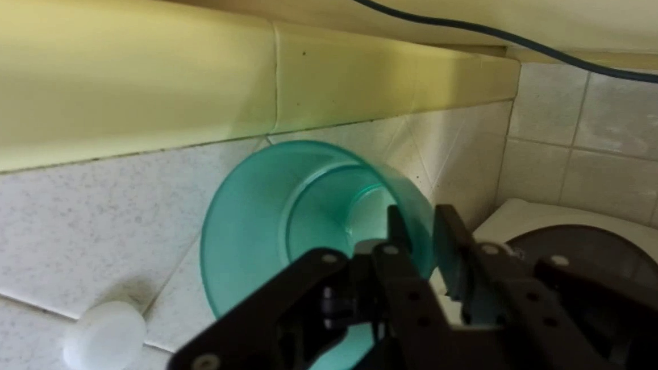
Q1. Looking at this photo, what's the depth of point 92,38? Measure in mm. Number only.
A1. 131

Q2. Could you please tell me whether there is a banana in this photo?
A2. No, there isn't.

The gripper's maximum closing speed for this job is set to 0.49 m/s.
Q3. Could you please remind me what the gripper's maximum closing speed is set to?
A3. The maximum closing speed is set to 0.49 m/s.

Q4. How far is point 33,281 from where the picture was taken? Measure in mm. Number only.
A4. 138

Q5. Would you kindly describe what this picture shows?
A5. A black gripper is at a translucent teal cup on a light tiled surface, with a small white round object nearby and a dark cable above.

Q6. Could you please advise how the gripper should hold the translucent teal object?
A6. Grip it gently by its rim or wall so that it doesn't bend or slip.

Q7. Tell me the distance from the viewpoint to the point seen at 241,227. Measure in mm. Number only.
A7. 194

